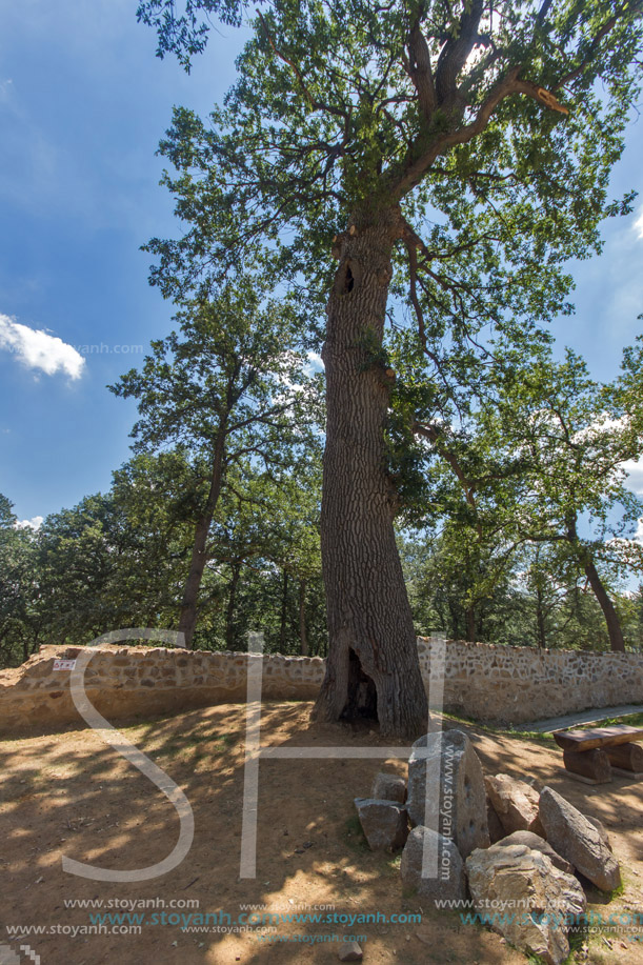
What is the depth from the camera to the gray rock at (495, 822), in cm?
353.1
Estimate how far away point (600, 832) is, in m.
3.311
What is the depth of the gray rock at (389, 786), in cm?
363.9
